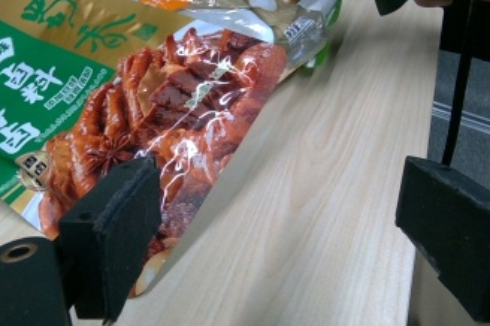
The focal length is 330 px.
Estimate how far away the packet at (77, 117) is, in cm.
21.4
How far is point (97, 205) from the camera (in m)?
0.071
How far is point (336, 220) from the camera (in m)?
0.188
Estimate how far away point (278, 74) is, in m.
0.202
